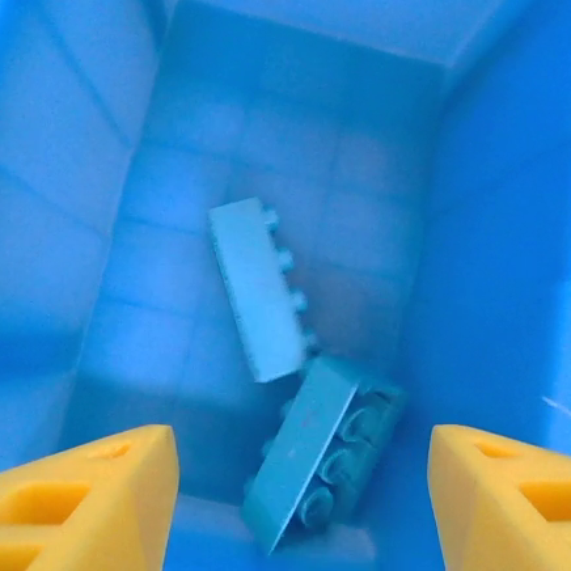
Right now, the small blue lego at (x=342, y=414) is 0.073 m from the gripper tips.
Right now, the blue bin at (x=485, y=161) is 0.120 m from the gripper tips.
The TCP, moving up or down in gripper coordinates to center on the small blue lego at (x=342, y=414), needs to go 0.044 m down.
